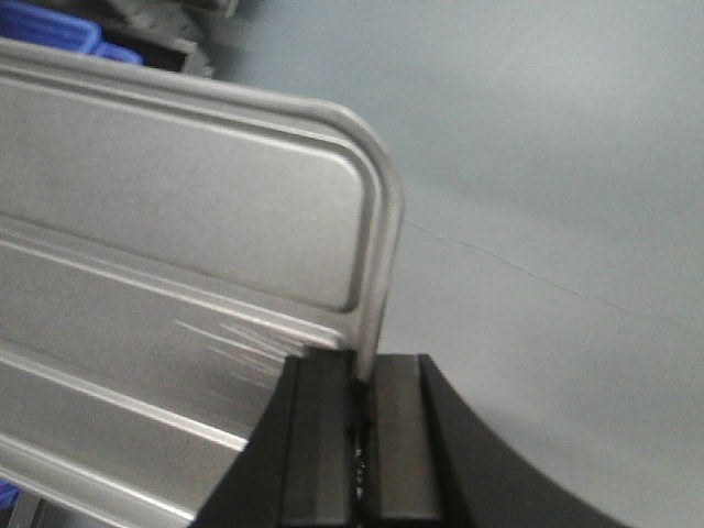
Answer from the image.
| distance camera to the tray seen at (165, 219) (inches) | 4.7 |
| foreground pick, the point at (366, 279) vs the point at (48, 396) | point at (366, 279) |
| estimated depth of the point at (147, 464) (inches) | 5.9 |
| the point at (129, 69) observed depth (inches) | 4.6 |
